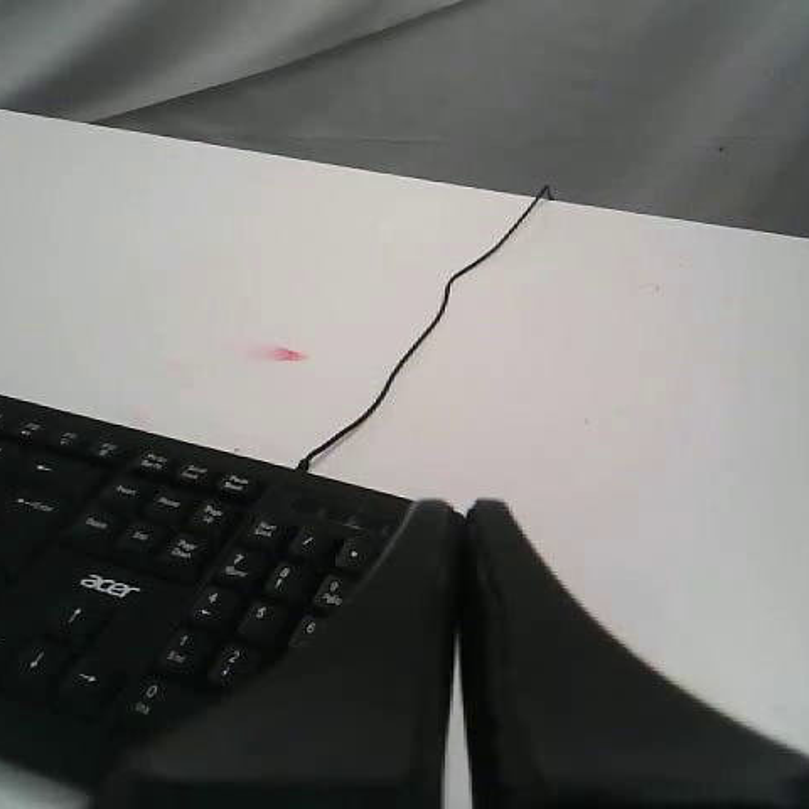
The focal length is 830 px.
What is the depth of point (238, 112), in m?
1.249
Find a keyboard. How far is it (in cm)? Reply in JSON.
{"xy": [110, 573], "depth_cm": 29.2}
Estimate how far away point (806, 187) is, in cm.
116.9
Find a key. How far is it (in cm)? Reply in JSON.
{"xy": [238, 664], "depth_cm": 26.5}
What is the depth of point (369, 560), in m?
0.304
